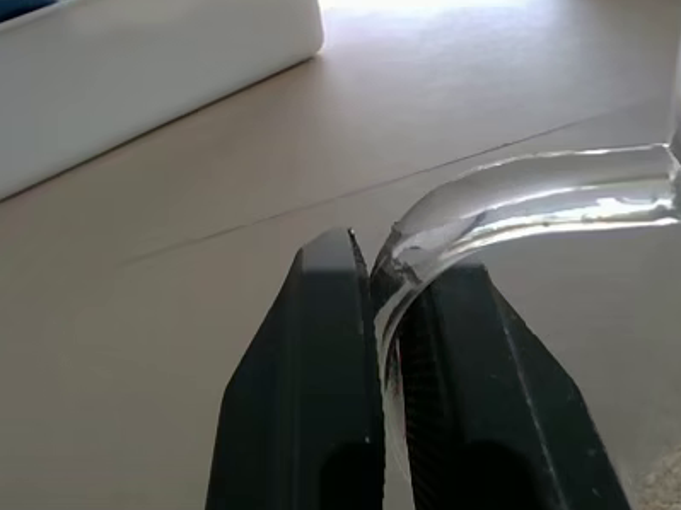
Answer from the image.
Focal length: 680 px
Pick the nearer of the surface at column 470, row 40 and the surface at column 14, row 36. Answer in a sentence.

I'd say the surface at column 14, row 36.

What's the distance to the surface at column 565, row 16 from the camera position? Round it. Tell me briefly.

Roughly 15 inches from the viewpoint.

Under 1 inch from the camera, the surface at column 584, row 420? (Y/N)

N

